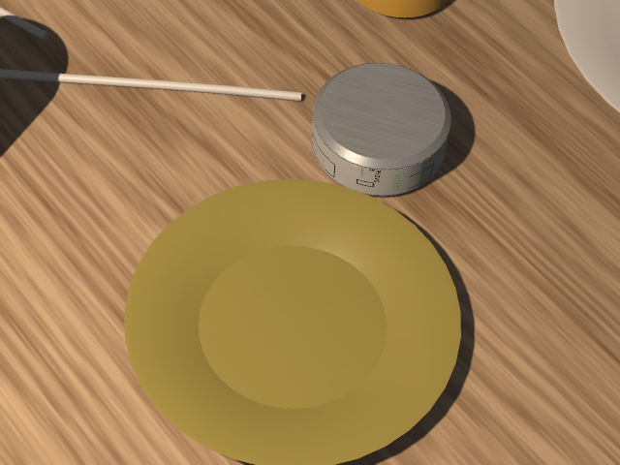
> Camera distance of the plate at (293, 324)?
Close to 0.718 m.
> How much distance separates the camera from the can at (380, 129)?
0.762 m, roughly.
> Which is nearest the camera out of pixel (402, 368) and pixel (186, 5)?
Looks like pixel (402, 368).
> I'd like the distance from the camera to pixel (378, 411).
I'd say 0.680 m.
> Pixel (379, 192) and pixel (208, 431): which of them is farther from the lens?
Pixel (379, 192), by depth.
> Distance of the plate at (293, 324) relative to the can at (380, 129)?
Around 0.133 m.
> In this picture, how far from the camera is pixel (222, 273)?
Depth: 0.735 m.
